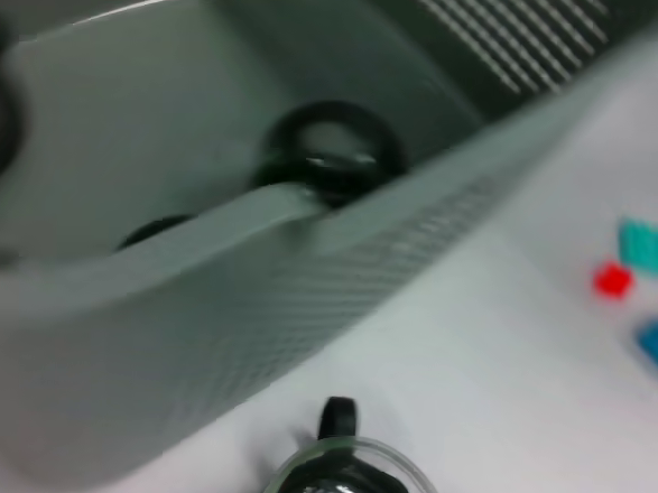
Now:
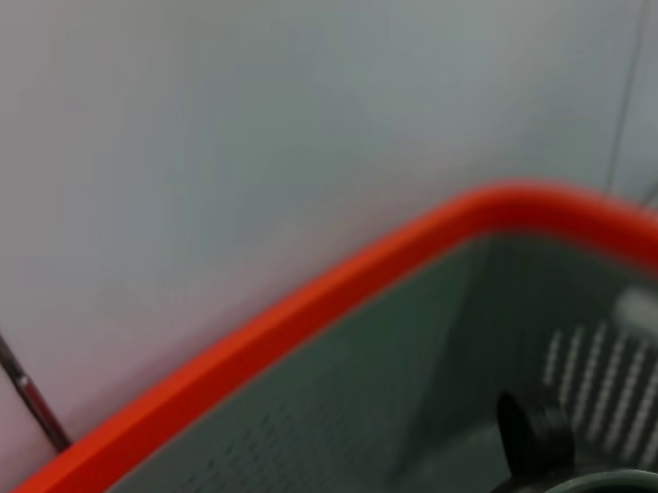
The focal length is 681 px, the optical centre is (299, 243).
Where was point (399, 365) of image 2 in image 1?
out of view
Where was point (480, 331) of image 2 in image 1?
out of view
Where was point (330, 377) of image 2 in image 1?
out of view
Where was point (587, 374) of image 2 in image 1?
out of view
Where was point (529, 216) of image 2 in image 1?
out of view
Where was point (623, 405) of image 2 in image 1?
out of view
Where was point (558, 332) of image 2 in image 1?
out of view
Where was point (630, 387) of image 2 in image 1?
out of view
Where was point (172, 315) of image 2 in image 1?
out of view
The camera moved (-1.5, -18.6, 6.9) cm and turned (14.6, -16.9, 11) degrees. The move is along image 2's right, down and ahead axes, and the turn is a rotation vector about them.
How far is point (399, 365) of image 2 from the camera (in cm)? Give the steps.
In image 1: out of view, so can't triangulate
Estimated depth ≈ 34.7 cm
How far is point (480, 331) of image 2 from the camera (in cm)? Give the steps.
In image 1: out of view, so can't triangulate
Estimated depth ≈ 37.4 cm
